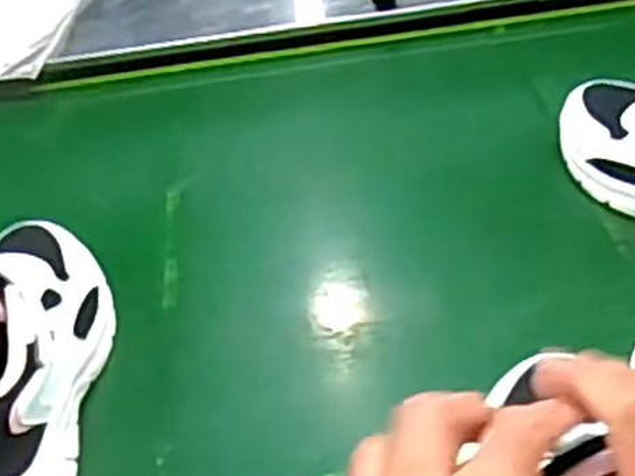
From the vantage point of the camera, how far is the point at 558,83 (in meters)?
0.854

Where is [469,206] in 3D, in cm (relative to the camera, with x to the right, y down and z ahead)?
(12.5, -2.6, 77.4)

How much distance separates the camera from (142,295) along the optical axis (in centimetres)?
69.3

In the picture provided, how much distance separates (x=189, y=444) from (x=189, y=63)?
18.52 inches

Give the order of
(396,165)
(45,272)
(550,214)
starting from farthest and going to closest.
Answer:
(396,165)
(550,214)
(45,272)

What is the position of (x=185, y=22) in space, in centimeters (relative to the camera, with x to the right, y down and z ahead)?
(-14.3, -23.5, 103.3)

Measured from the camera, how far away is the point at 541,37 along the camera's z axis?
0.895 metres

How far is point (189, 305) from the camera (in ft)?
2.251

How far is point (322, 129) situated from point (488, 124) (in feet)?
0.516

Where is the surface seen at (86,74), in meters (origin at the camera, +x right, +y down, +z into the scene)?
(-0.225, -0.160, 0.928)

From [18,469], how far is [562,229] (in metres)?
0.416

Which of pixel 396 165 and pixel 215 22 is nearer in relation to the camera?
pixel 396 165

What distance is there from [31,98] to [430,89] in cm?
38.2

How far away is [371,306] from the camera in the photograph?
681 millimetres

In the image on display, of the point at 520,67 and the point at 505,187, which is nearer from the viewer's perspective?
the point at 505,187

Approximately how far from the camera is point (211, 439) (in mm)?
584

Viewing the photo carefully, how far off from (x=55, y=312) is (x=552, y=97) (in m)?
0.486

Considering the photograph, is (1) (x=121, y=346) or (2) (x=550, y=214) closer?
(1) (x=121, y=346)

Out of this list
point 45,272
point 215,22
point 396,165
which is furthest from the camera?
point 215,22

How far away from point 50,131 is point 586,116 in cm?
49.9

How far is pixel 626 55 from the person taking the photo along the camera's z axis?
33.13 inches

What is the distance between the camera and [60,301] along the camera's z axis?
0.611m

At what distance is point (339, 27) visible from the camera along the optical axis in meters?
0.954
